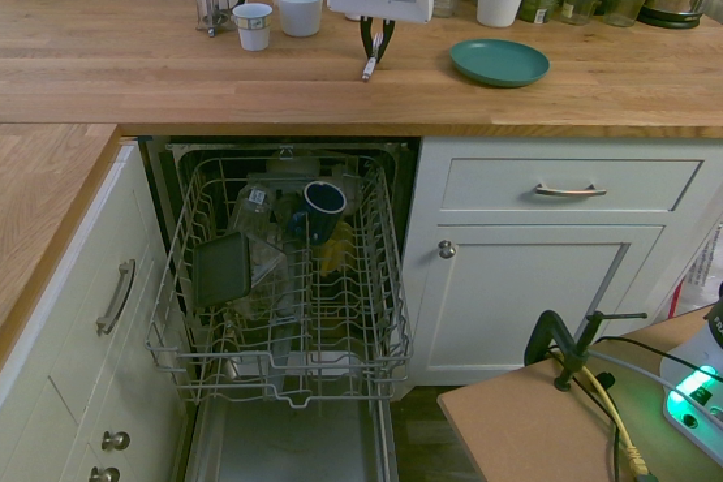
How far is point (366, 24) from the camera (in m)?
1.004
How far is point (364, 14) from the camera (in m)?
0.994
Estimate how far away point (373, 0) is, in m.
0.961
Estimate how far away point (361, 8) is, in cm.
97.9
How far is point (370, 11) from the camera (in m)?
0.976
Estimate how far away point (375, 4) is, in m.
0.964
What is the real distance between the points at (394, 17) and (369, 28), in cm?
5.8
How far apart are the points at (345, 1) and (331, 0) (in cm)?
2.9
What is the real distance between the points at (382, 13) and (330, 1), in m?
0.104
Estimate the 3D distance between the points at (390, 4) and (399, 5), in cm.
1.7
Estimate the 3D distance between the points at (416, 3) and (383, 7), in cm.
6.1
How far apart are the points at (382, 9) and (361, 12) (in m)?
0.042
